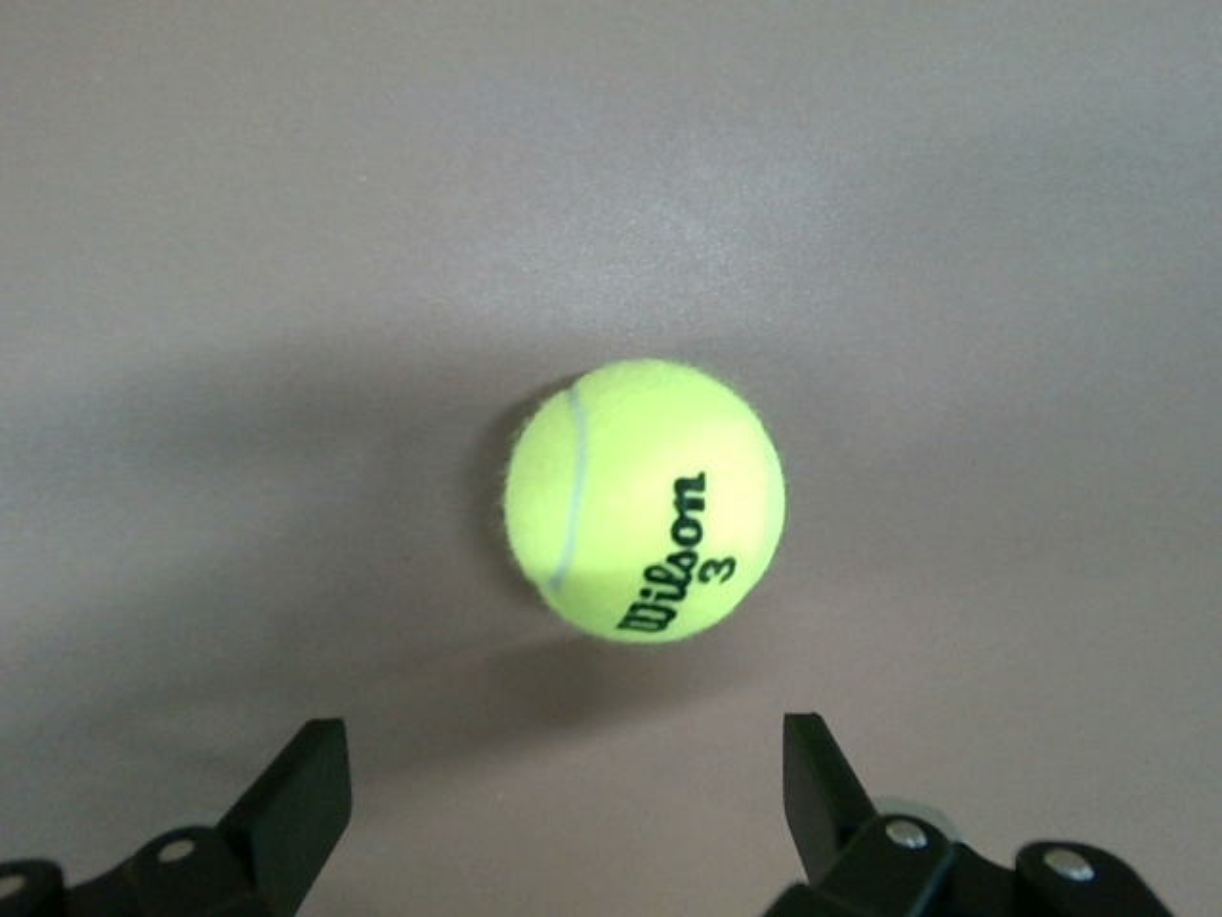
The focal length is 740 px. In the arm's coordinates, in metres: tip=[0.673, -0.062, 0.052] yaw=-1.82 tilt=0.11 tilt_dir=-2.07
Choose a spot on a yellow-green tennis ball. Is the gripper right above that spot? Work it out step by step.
Yellow-green tennis ball: at (642, 486)
Spot straight below the gripper: (557, 635)
Gap right in the image ~ 0.017 m
Gap up in the image ~ 0.055 m
Image right, in the arm's axes = (cos(yaw), sin(yaw)) = (cos(-1.82), sin(-1.82)) = (-0.247, -0.969)
Image up, in the arm's axes = (-sin(yaw), cos(yaw)) = (0.969, -0.247)
Move = gap right * image right + gap up * image up = 0.017 * (-0.247, -0.969) + 0.055 * (0.969, -0.247) = (0.049, -0.030) m
Goal = tip + move = (0.673, -0.062) + (0.049, -0.030) = (0.722, -0.092) m
Distance to move = sqrt(0.049**2 + (-0.030)**2) = 0.057 m
Lined up (within 0.02 m)? 0.057 >= 0.02, so no
